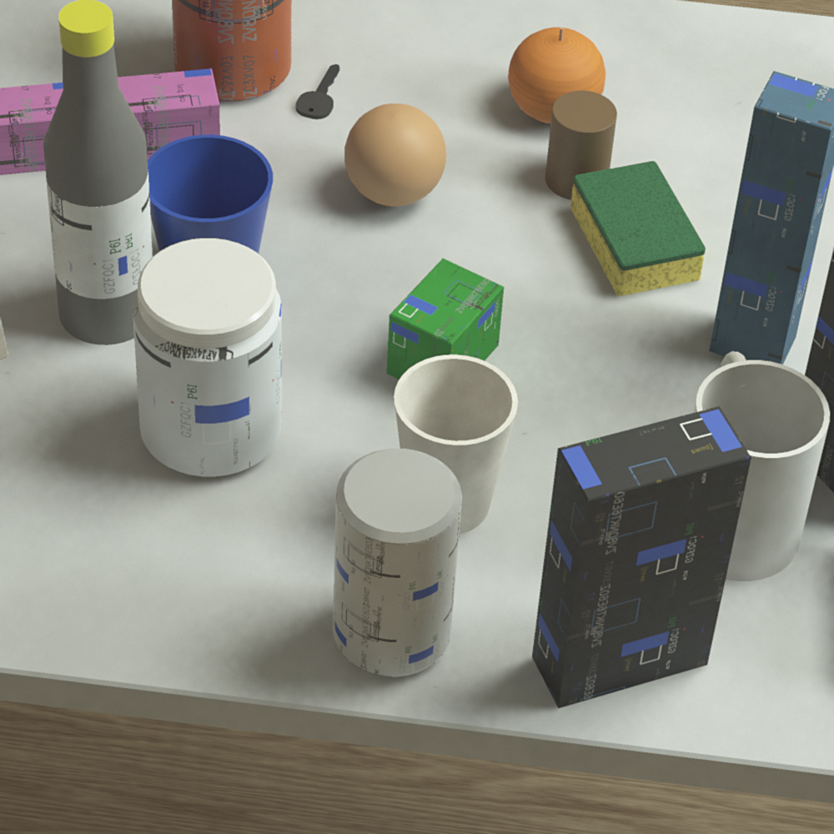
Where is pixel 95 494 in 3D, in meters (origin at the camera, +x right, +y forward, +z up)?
(-0.188, 1.431, -0.046)

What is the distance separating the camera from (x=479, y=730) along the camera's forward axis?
1329mm

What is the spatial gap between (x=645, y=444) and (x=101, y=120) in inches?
15.06

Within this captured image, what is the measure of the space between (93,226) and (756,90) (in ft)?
1.697

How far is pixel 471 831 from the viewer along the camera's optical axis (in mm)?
2317

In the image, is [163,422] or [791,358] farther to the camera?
[791,358]

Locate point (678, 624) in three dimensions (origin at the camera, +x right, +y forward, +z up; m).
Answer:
(0.141, 1.322, -0.112)

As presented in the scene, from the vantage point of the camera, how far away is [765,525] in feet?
4.499

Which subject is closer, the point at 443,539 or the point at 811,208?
the point at 443,539

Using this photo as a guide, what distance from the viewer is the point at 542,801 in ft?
7.691

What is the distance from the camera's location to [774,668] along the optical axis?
4.477 ft

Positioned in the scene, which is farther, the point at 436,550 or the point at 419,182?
the point at 419,182

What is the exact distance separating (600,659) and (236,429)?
25.5 cm

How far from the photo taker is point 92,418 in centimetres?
147.2

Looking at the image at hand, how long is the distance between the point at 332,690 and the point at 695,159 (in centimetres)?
50.8

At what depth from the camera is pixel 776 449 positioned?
1.420 meters

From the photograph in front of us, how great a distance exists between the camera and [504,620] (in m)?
1.380
